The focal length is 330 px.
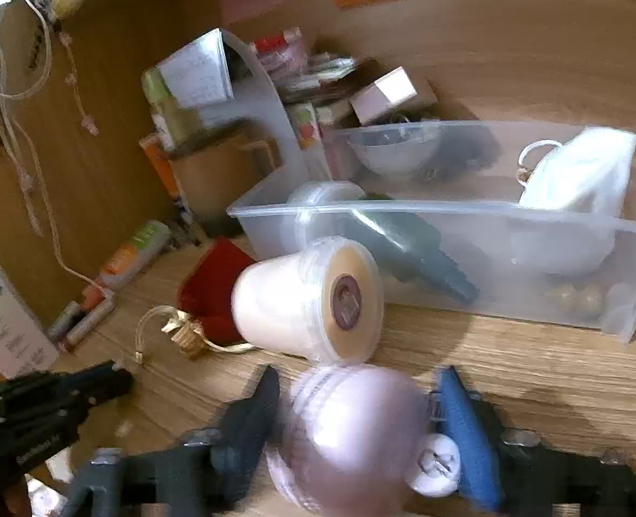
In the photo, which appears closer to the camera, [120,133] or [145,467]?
[145,467]

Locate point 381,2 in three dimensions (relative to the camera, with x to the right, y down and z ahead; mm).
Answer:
(63, -305, 305)

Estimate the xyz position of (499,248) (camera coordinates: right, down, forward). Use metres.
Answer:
(0.087, -0.006, 0.144)

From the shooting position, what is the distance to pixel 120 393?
198mm

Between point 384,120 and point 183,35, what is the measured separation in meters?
0.383

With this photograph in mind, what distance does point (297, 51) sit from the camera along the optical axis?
1.041ft

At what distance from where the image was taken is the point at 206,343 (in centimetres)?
22.1

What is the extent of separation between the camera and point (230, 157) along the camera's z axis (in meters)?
0.321

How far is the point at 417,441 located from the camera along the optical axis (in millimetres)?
89

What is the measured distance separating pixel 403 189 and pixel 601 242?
238mm

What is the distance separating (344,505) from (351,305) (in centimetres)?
10.3

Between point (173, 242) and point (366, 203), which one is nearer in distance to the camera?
point (366, 203)

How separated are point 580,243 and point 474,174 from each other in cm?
18.0

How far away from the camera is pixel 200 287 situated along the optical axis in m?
0.243

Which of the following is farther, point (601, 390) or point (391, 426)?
point (601, 390)

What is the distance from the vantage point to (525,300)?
156 mm

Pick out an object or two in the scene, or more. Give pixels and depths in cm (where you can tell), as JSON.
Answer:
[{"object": "grey bottle", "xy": [418, 250], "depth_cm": 17.1}, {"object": "clear plastic bin", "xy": [635, 266]}, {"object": "round pink case", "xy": [353, 445], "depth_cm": 7.8}, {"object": "white jar", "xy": [304, 299], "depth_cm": 14.9}, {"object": "white cloth", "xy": [580, 174], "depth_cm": 11.8}]

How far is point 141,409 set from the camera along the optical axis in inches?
7.78
